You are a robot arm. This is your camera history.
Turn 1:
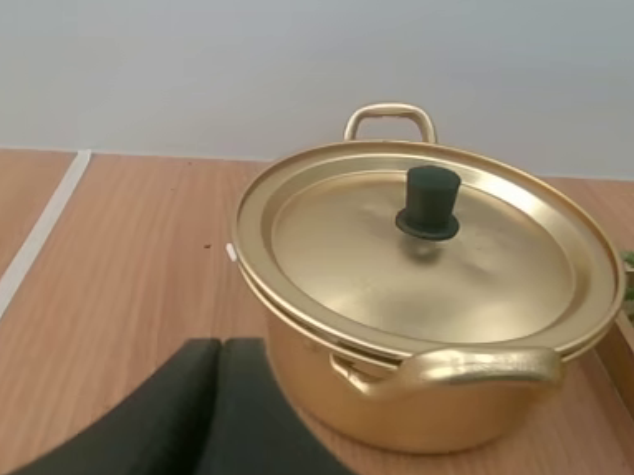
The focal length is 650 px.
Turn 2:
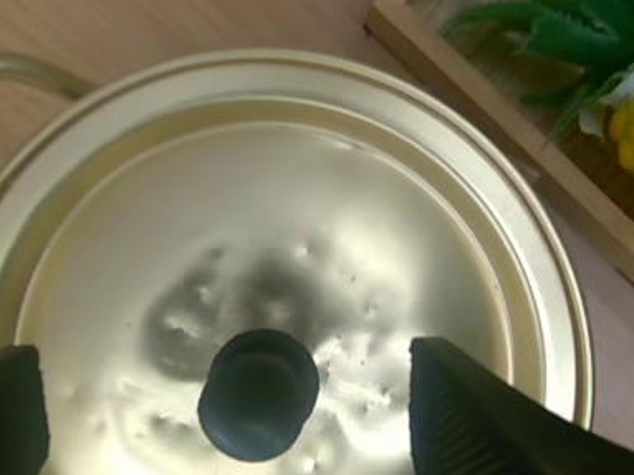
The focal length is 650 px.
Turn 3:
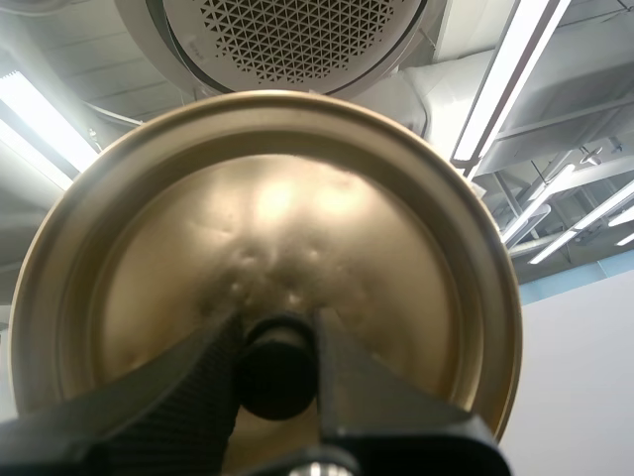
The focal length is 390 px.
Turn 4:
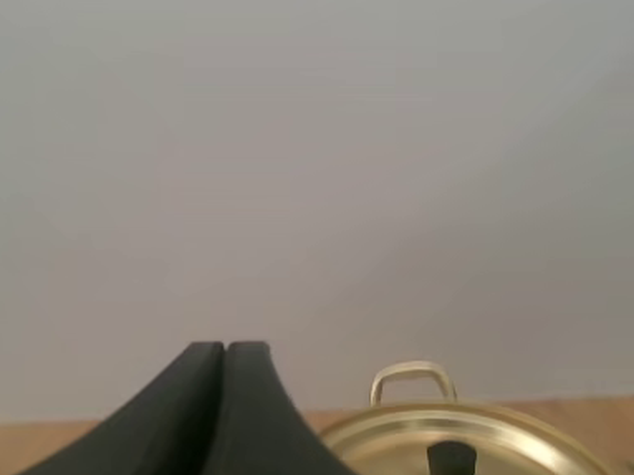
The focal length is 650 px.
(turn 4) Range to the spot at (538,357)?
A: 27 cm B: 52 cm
B

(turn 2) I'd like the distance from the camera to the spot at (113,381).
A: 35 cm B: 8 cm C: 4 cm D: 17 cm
D

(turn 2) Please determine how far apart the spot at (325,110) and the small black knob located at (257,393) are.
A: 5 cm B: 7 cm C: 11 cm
B

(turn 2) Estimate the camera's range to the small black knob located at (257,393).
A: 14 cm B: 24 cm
A

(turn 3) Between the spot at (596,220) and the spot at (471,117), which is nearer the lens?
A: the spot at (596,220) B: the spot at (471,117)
B

